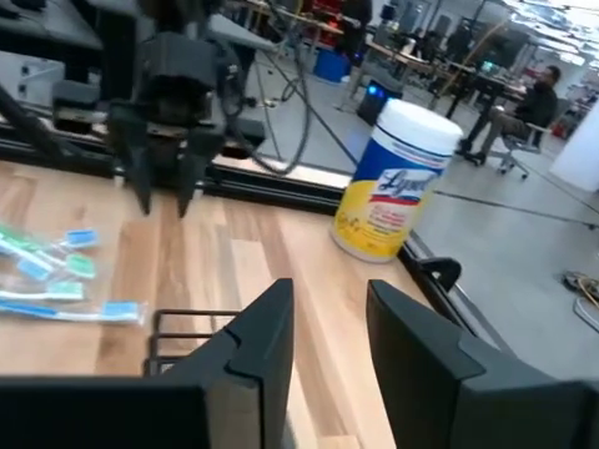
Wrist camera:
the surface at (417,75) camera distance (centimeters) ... 509.1
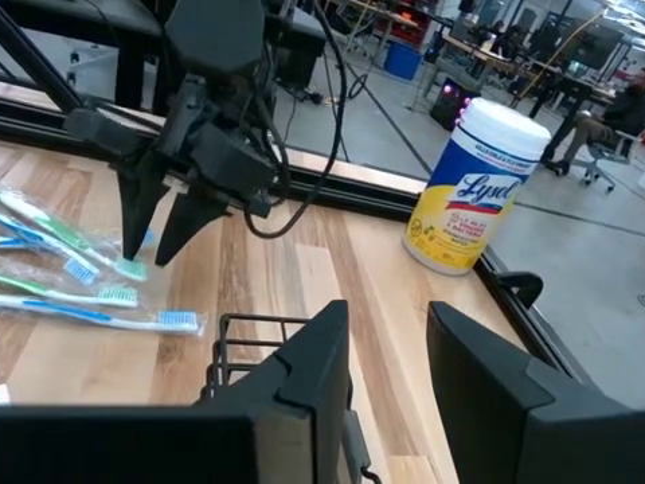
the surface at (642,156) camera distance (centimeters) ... 541.7
